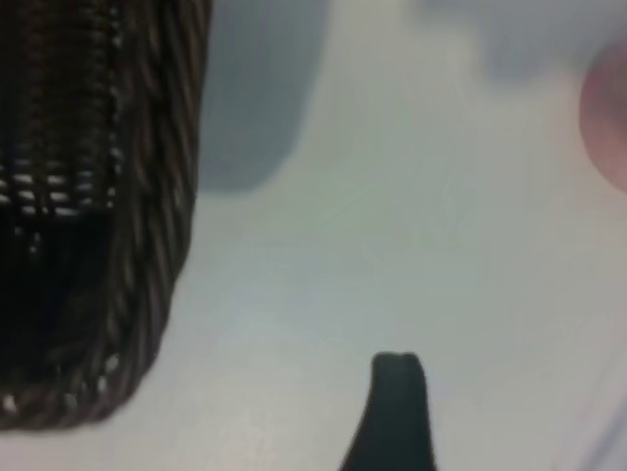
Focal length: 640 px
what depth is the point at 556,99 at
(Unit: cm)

I'd estimate 29.0 cm.

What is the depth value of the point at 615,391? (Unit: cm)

Estimated at 30.4 cm.

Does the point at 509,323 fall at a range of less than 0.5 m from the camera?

yes

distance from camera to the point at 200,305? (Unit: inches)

The depth is 12.5 in.

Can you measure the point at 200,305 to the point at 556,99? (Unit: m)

Just about 0.193 m.

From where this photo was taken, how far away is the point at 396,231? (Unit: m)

It's 0.305 m away.

